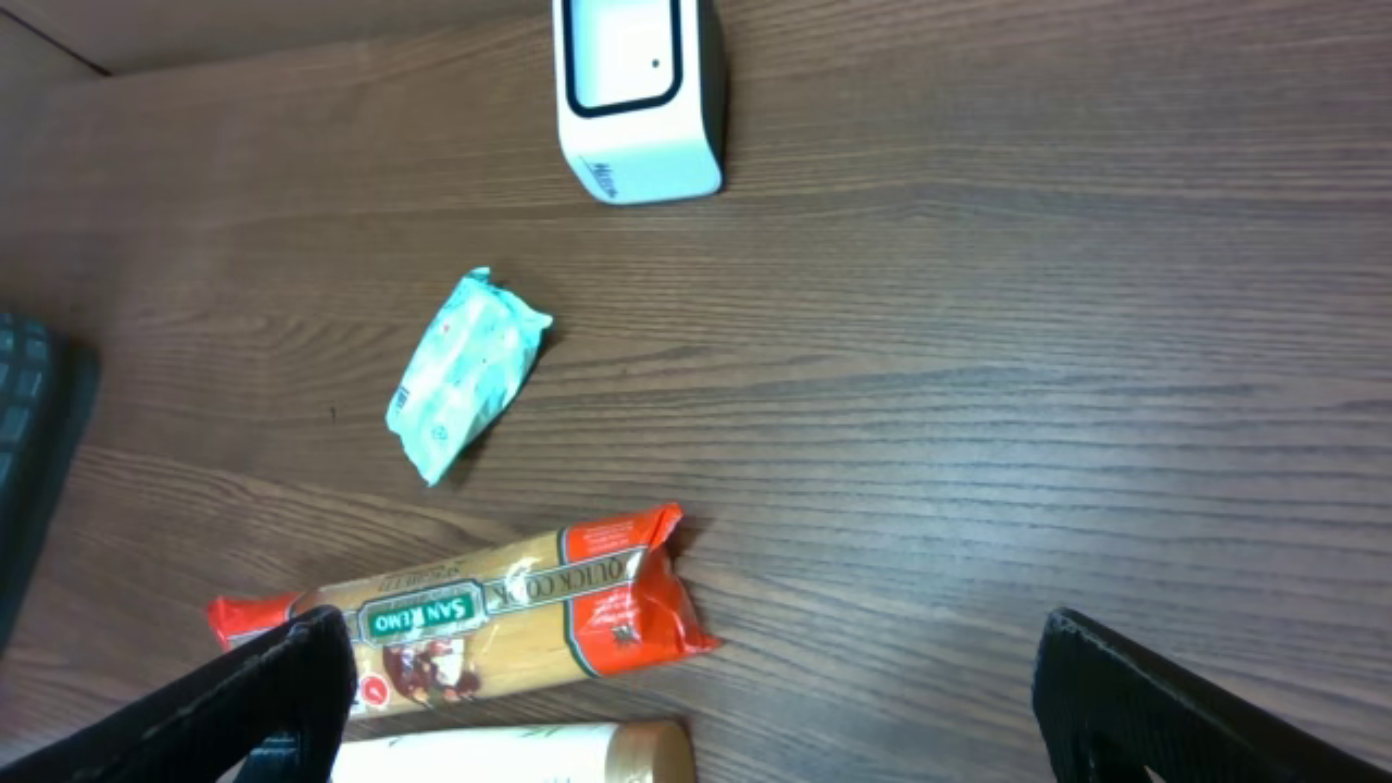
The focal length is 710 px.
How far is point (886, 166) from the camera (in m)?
0.40
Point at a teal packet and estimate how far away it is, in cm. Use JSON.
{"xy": [475, 351], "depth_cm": 43.6}
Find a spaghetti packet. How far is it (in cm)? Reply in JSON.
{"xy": [553, 610], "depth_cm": 35.5}
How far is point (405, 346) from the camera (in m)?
0.49
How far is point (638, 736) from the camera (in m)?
0.33
